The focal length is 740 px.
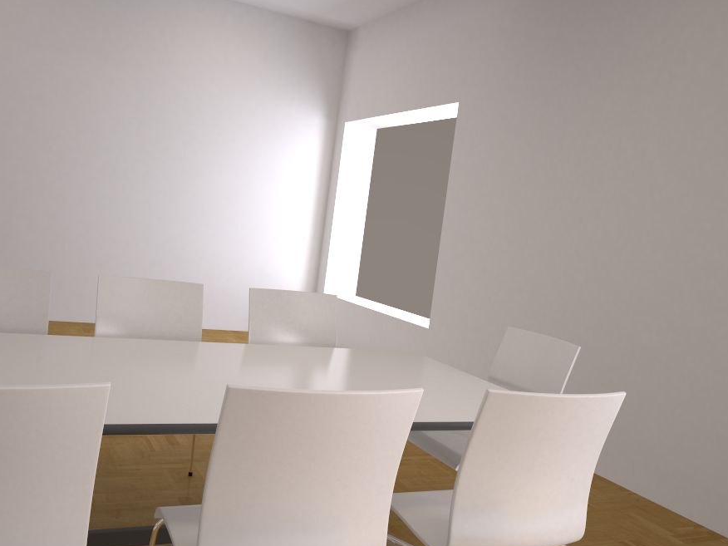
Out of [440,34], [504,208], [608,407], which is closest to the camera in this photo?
[608,407]

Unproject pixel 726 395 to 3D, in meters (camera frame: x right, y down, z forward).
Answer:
(1.84, 0.62, 3.67)

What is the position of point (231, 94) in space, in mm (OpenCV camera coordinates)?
(-1410, -1903, 7903)

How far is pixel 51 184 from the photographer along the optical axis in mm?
7247

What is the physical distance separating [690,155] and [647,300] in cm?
84

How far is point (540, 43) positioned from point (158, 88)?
408cm

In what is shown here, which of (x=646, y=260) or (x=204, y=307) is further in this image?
(x=204, y=307)

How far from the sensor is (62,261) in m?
7.37

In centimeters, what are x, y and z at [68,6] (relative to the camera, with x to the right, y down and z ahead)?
(-282, -255, 715)

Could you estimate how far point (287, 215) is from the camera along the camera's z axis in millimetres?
8323

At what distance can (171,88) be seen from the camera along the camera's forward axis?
25.0 ft

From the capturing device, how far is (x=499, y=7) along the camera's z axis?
577 centimetres

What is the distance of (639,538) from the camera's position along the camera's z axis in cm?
345

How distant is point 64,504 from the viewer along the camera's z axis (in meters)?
1.48

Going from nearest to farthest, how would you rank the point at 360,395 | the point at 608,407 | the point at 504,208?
the point at 360,395 → the point at 608,407 → the point at 504,208

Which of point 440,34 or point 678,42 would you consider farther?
point 440,34

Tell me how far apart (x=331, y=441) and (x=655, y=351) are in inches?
118

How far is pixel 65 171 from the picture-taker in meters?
7.29

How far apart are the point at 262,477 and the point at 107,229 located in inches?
252

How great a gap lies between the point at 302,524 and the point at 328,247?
673 centimetres

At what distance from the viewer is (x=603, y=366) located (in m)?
4.44

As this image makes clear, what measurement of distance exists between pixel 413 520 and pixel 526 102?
3.93 m

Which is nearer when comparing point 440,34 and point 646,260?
point 646,260
